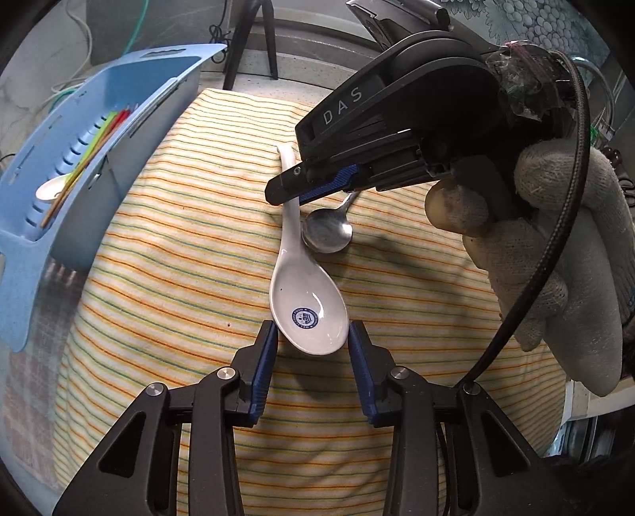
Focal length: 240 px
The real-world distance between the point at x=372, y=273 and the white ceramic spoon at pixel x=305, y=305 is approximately 59 mm.
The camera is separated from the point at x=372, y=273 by 167 mm.
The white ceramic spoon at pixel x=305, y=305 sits 133 mm from the camera.
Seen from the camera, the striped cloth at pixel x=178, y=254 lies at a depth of 138 mm.
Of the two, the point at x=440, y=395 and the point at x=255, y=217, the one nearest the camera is the point at x=440, y=395.
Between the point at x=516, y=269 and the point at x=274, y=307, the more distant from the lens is the point at x=274, y=307.
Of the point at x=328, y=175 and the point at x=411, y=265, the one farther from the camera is the point at x=411, y=265.
